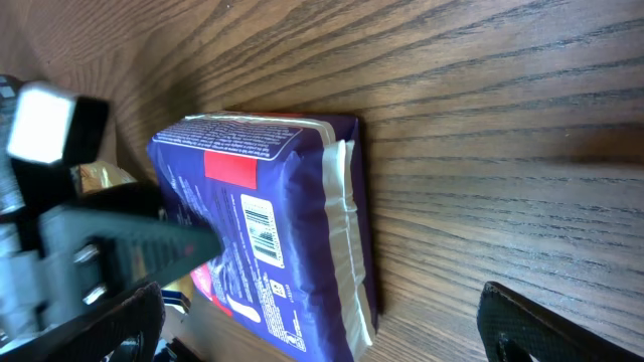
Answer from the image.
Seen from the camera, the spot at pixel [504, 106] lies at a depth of 113 mm.
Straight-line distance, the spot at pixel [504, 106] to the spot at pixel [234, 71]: 150 mm.
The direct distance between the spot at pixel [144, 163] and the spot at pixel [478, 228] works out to 345 mm.
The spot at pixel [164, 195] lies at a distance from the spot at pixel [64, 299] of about 70 mm.
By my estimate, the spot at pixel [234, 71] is 200 mm from the camera.
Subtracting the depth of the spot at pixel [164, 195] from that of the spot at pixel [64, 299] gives -41 mm.
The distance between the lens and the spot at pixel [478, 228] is 137 mm.
